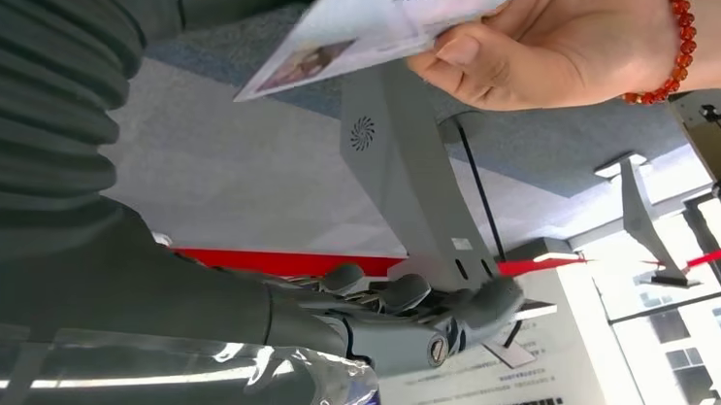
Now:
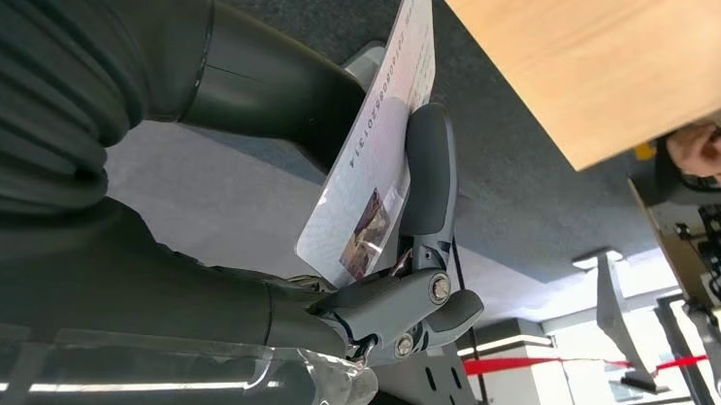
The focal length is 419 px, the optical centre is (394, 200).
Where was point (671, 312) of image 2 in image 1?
[700, 213]
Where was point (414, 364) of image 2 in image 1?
[444, 257]
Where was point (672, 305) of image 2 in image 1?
[701, 206]
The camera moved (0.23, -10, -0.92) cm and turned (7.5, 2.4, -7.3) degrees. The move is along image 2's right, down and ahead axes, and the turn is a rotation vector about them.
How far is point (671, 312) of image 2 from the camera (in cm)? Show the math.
Same point in image 1: (700, 213)
Lens distortion: small
Without the rotation = (700, 213) rotated by (-7.5, -2.4, 7.3) degrees = (672, 305)
Shift in y = 305 − 312 = -7 px, too small to triangulate
Depth by eye ≈ 482.1 cm
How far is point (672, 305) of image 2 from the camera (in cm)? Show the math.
Same point in image 1: (701, 206)
Lens distortion: small
Without the rotation = (701, 206) rotated by (-7.5, -2.4, 7.3) degrees = (673, 298)
Shift in y = 298 − 305 = -7 px, too small to triangulate
Depth by eye ≈ 482.1 cm
